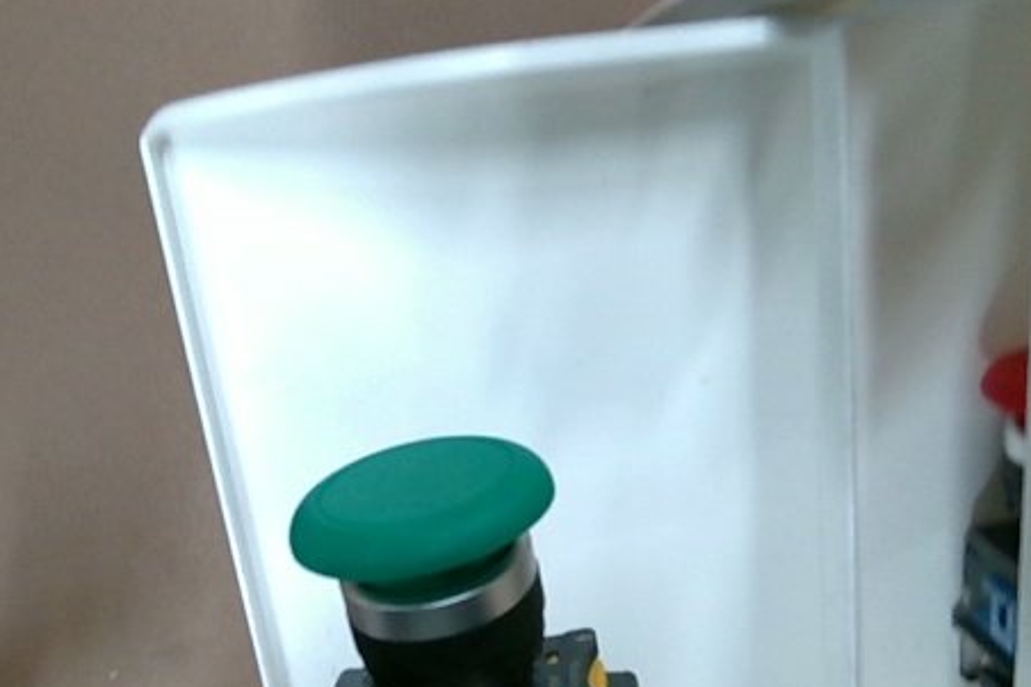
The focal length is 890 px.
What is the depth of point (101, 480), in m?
0.318
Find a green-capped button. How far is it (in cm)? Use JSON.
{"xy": [420, 510], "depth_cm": 12.5}
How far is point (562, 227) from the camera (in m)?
0.238
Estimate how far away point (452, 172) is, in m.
0.229
